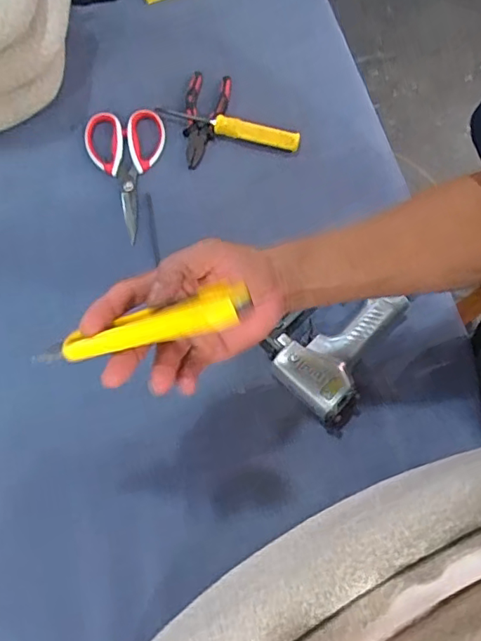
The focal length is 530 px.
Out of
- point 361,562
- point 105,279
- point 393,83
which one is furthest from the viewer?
point 393,83

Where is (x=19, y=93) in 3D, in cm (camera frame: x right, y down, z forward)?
(-27.1, -27.8, 63.5)

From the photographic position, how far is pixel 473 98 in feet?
5.717

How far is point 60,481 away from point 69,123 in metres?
0.443

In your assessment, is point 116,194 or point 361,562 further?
point 116,194

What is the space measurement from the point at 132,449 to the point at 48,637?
0.182 m

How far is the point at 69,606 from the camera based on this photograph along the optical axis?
1.752ft

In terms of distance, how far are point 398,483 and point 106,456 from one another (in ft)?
0.967

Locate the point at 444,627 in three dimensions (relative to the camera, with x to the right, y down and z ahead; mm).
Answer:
(133, 199, 356)

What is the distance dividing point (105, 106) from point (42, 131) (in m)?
0.090

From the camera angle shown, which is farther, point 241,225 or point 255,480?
point 241,225

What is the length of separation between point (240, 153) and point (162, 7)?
28.4cm

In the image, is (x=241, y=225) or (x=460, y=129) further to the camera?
(x=460, y=129)

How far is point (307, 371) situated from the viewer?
1.832 ft

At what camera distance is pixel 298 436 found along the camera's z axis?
58.0cm

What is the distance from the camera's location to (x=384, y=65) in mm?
1607

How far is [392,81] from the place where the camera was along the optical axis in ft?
5.310

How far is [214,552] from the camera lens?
0.534 m

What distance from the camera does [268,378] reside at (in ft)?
1.929

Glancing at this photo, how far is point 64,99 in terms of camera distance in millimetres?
661

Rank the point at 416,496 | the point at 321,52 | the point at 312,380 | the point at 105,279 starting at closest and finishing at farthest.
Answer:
the point at 416,496 < the point at 312,380 < the point at 105,279 < the point at 321,52

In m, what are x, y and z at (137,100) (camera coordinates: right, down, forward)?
(-0.146, -0.311, 0.729)

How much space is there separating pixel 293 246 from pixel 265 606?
250 millimetres
